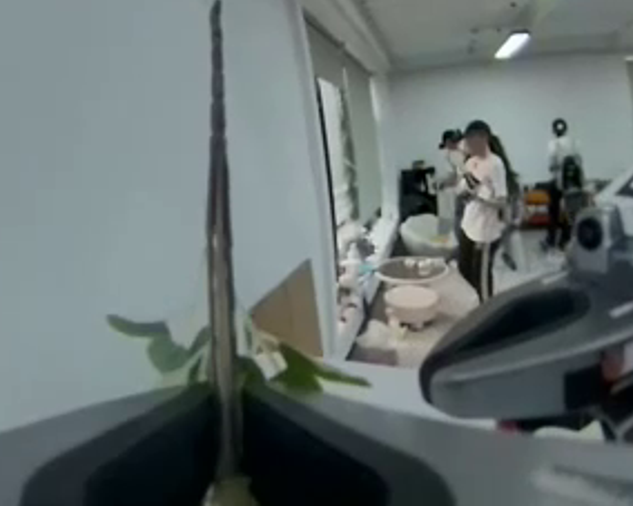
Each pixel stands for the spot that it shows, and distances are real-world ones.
Pixel <306, 172> lies at a distance from pixel <391, 148> of about 4.04m.
Pixel <471, 409> lies at a distance from pixel <208, 45> of about 1.11m.
Pixel <304, 197> lies at a distance from pixel <56, 32> of about 1.29m.
